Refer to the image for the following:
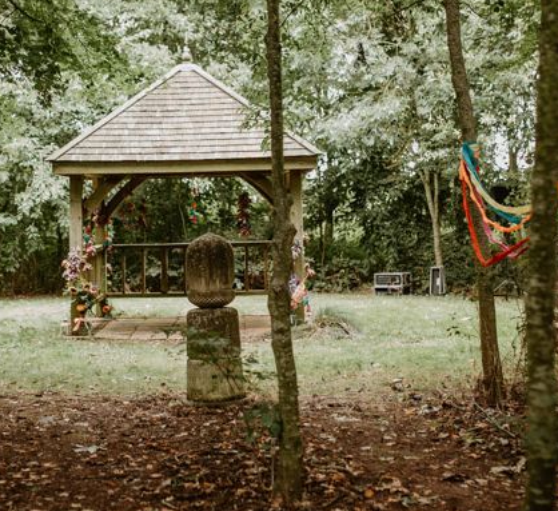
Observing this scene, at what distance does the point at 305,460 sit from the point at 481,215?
221cm

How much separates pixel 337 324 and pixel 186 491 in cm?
686

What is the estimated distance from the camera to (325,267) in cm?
1929

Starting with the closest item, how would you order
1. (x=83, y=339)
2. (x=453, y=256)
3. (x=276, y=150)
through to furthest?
1. (x=276, y=150)
2. (x=83, y=339)
3. (x=453, y=256)

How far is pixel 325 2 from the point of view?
670 centimetres

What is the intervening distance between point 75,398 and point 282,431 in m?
3.36

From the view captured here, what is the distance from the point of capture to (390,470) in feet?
14.7

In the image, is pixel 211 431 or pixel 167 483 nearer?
pixel 167 483

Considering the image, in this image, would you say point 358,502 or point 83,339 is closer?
point 358,502

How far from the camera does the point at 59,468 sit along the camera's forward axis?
14.9ft

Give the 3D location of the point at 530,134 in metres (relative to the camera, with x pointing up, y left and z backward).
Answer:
(2.67, -5.51, -15.70)

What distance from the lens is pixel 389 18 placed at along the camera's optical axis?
726 centimetres

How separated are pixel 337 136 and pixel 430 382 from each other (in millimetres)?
11100

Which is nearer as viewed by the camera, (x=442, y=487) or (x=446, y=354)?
(x=442, y=487)

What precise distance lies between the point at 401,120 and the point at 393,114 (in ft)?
1.03

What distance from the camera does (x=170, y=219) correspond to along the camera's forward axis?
19397 mm

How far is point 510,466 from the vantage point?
4553mm

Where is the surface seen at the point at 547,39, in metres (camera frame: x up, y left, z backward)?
(0.68, -0.84, -2.23)

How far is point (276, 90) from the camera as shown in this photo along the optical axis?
12.1 ft

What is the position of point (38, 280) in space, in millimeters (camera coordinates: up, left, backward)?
(-665, 6458, -19352)

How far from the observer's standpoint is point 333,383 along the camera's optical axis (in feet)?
23.3

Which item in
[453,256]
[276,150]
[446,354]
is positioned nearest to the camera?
[276,150]

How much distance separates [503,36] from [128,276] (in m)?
9.70
